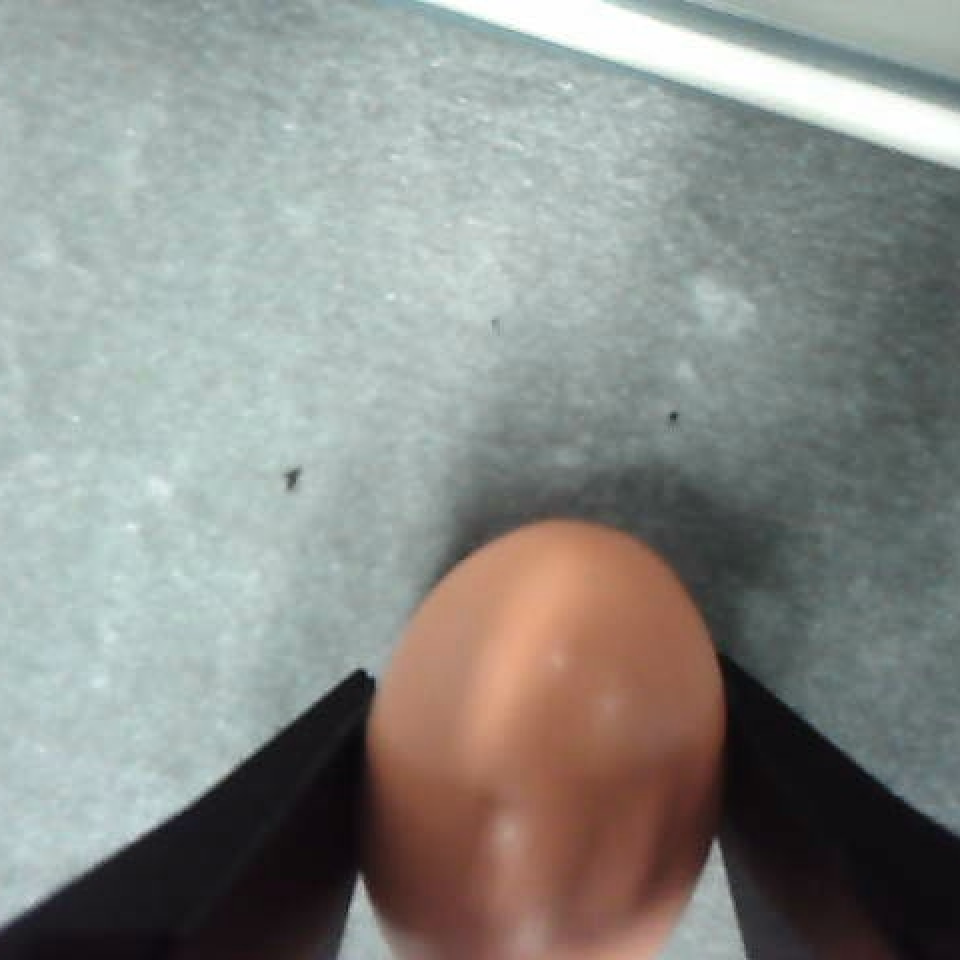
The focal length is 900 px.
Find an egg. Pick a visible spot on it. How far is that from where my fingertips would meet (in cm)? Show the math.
Where the fingertips would meet: at (543, 693), depth ≈ 12.3 cm
Egg: at (545, 739), depth ≈ 8.5 cm
Forward = object depth - fingertip depth = 8.5 - 12.3 = -3.8 cm
Right of the fingertips ≈ 0.0 cm
Down from the fingertips ≈ -0.5 cm
Straight-line distance = √(forward² + right² + down²) = √((-3.8)² + 0.0² + (-0.5)²) = 3.8 cm
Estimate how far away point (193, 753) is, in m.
0.14
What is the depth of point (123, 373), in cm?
13.8
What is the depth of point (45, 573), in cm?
13.9
